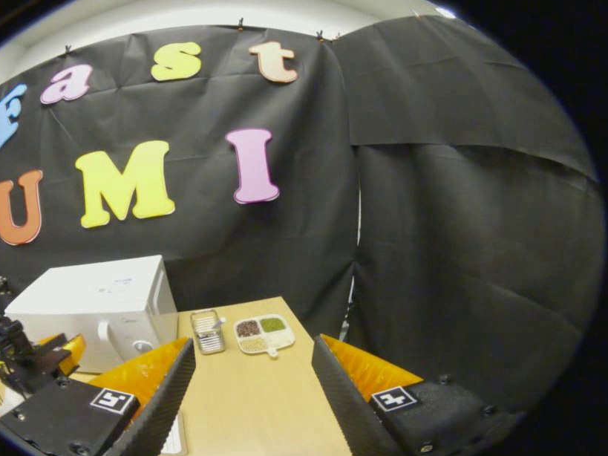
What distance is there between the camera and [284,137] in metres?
0.86

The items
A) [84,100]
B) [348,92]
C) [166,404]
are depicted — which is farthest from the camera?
[348,92]

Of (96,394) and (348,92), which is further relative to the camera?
(348,92)

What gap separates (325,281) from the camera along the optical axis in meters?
1.09

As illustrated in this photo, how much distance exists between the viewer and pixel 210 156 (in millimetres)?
781

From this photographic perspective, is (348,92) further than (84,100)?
Yes

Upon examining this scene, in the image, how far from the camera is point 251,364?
50.3 centimetres

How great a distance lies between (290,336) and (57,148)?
111.8cm

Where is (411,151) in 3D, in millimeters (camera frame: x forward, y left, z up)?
(731, -388, 299)

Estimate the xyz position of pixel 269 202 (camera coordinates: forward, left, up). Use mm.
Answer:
(904, 129, 113)

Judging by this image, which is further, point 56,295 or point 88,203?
point 88,203

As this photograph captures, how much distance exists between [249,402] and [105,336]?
0.35 m

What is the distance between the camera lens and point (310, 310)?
3.659ft

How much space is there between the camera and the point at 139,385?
0.06 m

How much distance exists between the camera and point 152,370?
0.256ft

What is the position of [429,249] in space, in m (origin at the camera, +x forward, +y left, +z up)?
(0.743, -0.443, -0.069)

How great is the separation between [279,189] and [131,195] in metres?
0.56

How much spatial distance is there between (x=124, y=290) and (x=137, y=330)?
4.55 inches

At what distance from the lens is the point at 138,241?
699 mm

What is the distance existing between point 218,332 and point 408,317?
73.0 centimetres

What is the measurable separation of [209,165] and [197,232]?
0.29 meters

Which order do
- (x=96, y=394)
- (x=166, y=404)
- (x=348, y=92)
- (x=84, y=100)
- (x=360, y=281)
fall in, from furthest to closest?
1. (x=360, y=281)
2. (x=348, y=92)
3. (x=84, y=100)
4. (x=166, y=404)
5. (x=96, y=394)

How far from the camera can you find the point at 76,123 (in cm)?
48.2
